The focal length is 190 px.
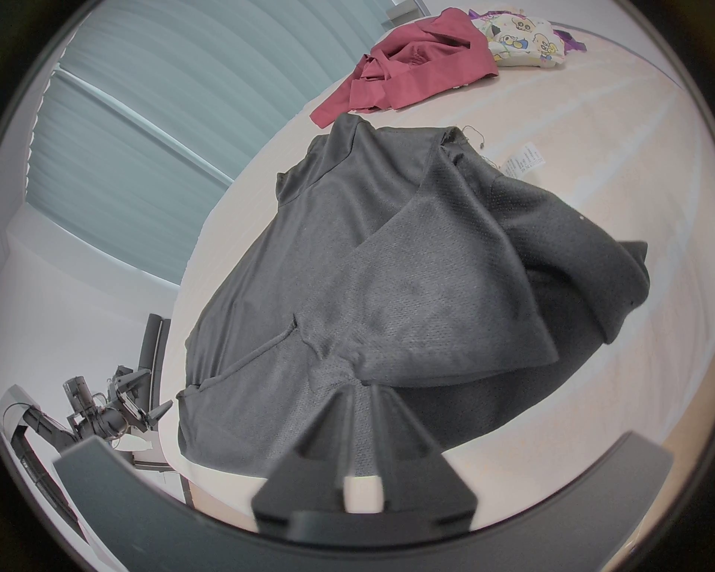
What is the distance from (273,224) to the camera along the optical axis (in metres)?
0.264

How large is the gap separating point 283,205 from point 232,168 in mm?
1482

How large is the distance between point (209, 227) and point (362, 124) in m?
1.033

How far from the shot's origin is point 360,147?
7.85 inches

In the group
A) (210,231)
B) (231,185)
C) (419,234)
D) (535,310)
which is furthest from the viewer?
(231,185)

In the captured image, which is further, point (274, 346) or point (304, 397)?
point (274, 346)

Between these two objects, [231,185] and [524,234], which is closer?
[524,234]

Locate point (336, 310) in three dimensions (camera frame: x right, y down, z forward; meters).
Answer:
(-0.013, 0.015, 0.118)

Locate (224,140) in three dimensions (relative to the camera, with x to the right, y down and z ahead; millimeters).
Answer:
(-955, -1046, 1003)

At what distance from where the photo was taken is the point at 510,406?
2.52 inches

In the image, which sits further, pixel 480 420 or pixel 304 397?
pixel 304 397

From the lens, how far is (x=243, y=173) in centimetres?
89.0

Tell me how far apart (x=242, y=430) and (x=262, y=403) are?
4.8 centimetres

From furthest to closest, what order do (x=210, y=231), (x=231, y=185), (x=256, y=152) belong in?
1. (x=256, y=152)
2. (x=231, y=185)
3. (x=210, y=231)

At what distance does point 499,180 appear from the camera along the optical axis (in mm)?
74

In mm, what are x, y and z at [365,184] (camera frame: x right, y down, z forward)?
(8, -100, 177)

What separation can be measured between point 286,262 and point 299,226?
0.048 m

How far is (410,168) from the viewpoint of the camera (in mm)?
157

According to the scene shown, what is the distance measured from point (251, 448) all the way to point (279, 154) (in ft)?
2.283

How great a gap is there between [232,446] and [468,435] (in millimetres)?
221

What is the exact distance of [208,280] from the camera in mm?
430

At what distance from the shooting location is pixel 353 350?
96 mm

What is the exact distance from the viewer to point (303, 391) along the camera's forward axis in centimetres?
12.6
